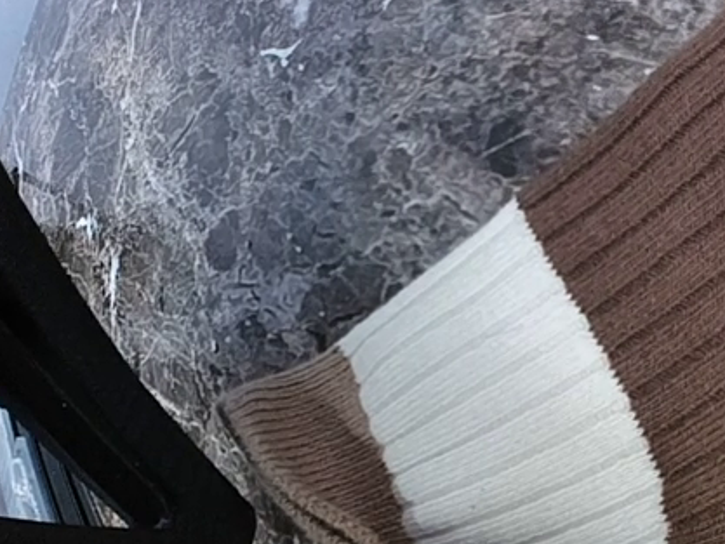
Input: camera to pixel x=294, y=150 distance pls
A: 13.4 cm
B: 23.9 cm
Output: A
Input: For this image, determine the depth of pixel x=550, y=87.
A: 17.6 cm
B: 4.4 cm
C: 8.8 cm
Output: C
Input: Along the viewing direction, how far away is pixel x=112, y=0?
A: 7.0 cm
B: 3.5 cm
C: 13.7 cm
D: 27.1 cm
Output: D
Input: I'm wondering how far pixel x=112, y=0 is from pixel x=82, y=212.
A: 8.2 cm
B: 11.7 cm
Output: B
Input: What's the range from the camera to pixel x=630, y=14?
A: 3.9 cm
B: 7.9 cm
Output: B
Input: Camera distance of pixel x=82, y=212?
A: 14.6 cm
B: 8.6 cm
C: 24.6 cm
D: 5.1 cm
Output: C
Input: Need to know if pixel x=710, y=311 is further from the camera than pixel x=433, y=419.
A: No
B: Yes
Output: A
